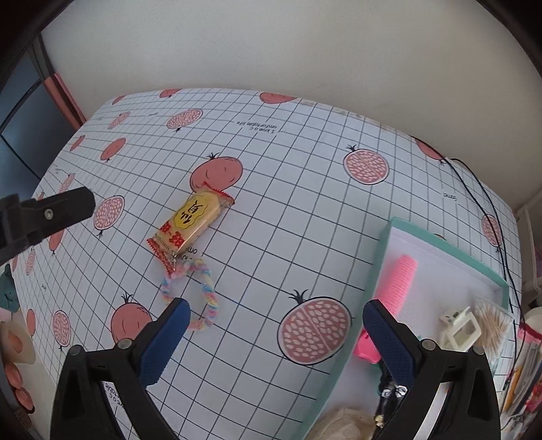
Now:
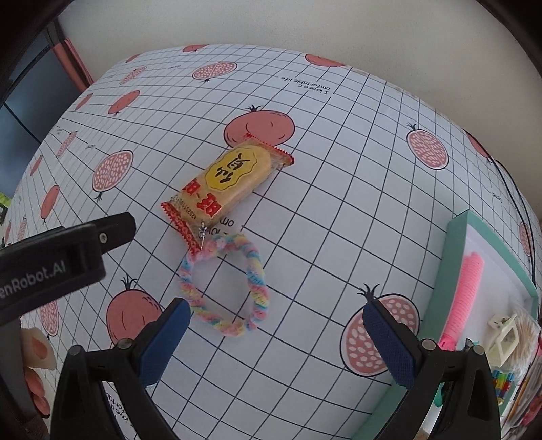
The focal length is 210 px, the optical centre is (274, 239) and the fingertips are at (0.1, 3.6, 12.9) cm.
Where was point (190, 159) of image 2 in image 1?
[166, 203]
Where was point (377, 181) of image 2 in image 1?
[308, 206]
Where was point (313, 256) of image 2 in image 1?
[252, 271]
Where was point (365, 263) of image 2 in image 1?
[294, 274]
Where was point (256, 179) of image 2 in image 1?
[209, 218]
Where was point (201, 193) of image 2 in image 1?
[171, 231]
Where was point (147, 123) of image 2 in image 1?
[133, 172]
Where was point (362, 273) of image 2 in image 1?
[292, 282]
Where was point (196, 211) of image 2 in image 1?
[168, 244]
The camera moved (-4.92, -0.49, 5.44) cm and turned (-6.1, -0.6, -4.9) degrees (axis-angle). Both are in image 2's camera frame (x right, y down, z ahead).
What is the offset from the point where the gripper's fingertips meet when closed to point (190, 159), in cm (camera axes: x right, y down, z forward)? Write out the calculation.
Same point in image 1: (166, 203)
Lens distortion: too large to triangulate
Depth: about 18.1 cm
Right of the camera: about -8.1 cm
Down from the camera: about -7.7 cm
Offset = (right, down, depth) - fingertips = (-8.1, -7.7, 18.1) - (0.1, 3.6, 12.9) = (-8.2, -11.3, 5.2) cm
Is that point where the fingertips would close? no
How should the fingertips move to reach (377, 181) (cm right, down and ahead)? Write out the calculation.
Same point in image 1: (308, 206)
Lens distortion: too large to triangulate
Depth: about 16.6 cm
Right of the camera: about 9.2 cm
Down from the camera: about -5.2 cm
Offset = (right, down, depth) - fingertips = (9.2, -5.2, 16.6) - (0.1, 3.6, 12.9) = (9.1, -8.8, 3.7) cm
Is that point where the fingertips would close? no
